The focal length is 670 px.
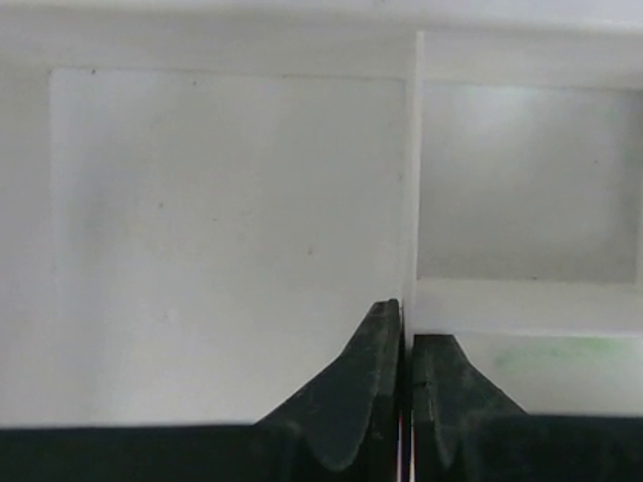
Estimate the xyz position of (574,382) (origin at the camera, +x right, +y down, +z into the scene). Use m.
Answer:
(0.075, 0.042, 0.189)

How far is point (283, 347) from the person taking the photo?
0.634 ft

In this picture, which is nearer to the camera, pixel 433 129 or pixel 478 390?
pixel 478 390

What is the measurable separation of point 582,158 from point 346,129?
0.217 ft

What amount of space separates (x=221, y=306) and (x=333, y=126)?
60 mm

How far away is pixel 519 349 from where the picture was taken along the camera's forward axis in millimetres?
189

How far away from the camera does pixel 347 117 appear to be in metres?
0.182

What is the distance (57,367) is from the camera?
200 millimetres

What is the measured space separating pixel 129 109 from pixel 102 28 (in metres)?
0.048

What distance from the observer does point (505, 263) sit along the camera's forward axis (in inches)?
7.23

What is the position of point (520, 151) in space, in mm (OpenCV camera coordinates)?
(55, -25, 179)

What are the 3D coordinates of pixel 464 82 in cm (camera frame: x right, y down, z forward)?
(3.9, -4.3, 17.6)

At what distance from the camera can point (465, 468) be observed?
0.039m

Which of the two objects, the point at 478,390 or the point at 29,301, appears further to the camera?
the point at 29,301

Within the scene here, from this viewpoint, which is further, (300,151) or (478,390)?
(300,151)

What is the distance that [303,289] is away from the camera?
0.190 m

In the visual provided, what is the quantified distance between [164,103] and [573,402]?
14.5 cm

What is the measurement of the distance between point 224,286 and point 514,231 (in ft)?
0.273

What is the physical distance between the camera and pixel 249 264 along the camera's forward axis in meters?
0.191

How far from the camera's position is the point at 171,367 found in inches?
7.78

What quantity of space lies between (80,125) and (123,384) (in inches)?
2.91
